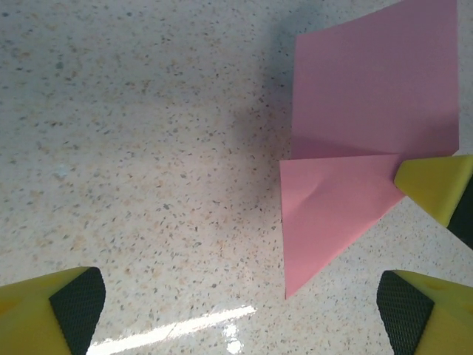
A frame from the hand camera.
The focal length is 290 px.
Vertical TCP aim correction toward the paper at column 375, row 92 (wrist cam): up
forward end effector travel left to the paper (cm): 12.0
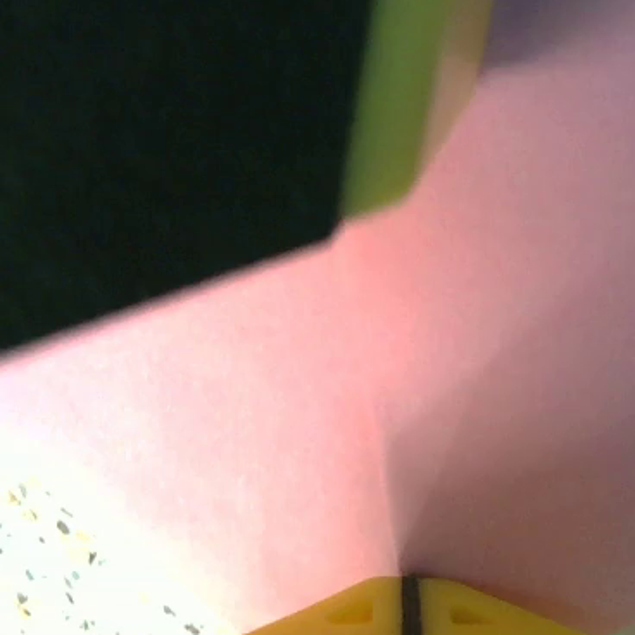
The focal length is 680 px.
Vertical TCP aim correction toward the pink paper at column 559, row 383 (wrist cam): up
